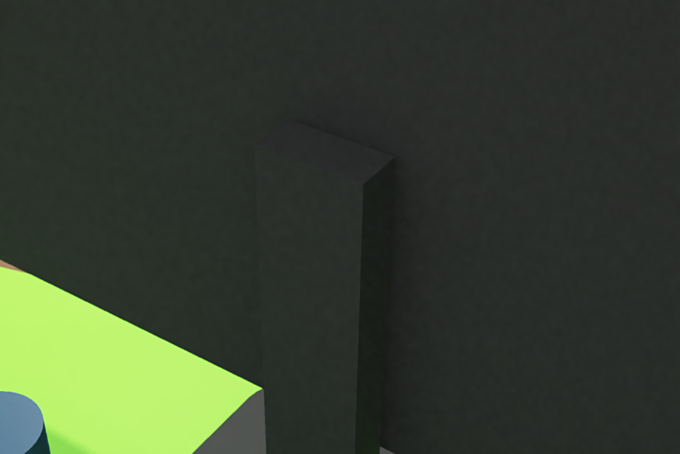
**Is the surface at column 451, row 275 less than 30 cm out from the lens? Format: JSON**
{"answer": false}

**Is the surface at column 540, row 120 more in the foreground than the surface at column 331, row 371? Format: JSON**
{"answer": true}

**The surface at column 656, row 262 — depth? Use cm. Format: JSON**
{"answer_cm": 42.0}

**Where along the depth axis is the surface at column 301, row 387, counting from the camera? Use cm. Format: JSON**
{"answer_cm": 54.0}

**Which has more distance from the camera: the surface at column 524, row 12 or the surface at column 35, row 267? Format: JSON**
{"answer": "surface at column 35, row 267"}

